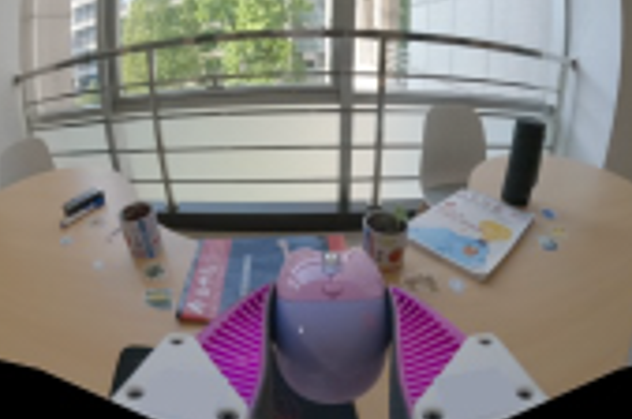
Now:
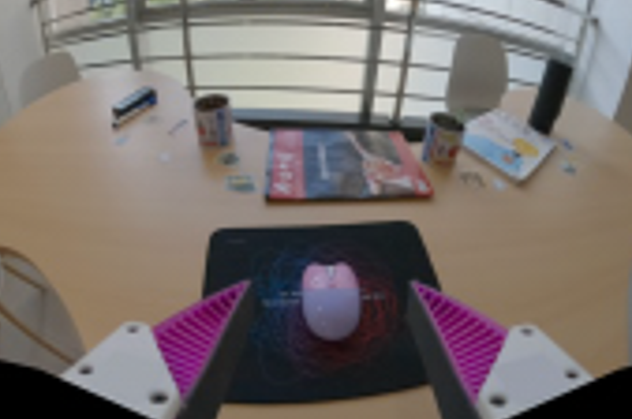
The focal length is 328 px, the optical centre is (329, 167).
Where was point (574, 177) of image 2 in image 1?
[555, 253]
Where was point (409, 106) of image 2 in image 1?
[387, 189]
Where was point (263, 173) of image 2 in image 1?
[181, 289]
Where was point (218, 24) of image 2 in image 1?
[188, 116]
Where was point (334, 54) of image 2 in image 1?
[306, 142]
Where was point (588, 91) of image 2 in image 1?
[576, 141]
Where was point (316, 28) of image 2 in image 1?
[284, 116]
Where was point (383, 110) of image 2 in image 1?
[360, 196]
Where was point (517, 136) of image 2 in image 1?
[486, 218]
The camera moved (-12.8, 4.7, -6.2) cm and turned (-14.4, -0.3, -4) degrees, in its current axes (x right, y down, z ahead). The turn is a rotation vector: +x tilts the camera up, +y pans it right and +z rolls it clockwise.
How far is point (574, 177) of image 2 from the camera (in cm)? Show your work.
Match in image 1: (555, 253)
Lens distortion: too large to triangulate
Depth by eye: about 61.5 cm
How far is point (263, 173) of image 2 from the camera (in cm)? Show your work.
Match in image 1: (181, 289)
Lens distortion: too large to triangulate
Depth by eye: about 55.8 cm
